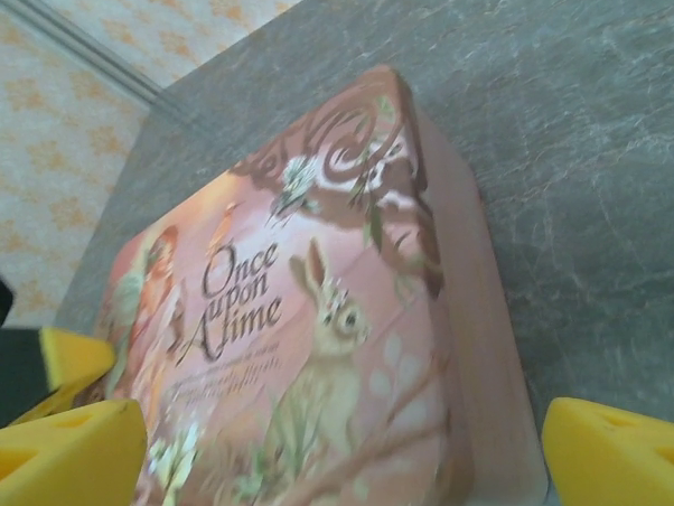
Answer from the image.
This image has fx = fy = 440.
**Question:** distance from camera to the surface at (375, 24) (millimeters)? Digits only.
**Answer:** 378

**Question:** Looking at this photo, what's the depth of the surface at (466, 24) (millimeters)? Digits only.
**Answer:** 300

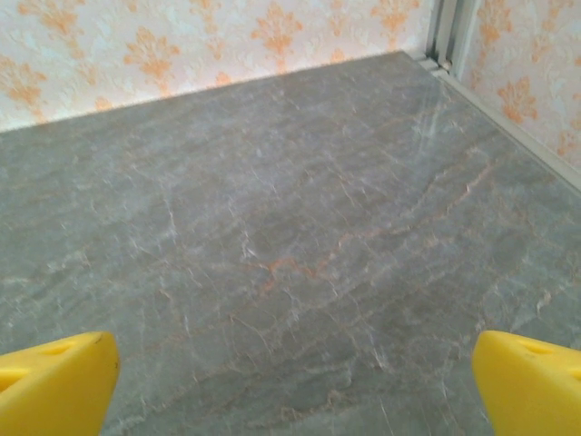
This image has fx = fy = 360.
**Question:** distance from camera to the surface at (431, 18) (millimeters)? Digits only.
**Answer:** 431

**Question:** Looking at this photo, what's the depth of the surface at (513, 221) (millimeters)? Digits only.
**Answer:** 227

